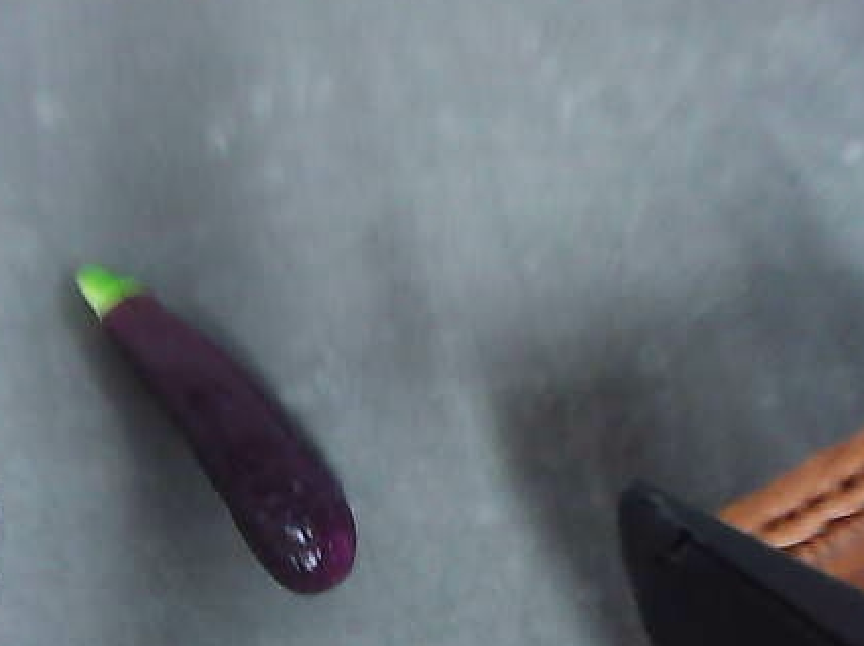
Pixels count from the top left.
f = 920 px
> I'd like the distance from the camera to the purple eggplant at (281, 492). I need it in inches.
It's roughly 14.1 in from the lens.
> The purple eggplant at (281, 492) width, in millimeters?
36 mm
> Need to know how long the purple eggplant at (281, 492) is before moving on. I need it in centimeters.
Around 15.4 cm long.
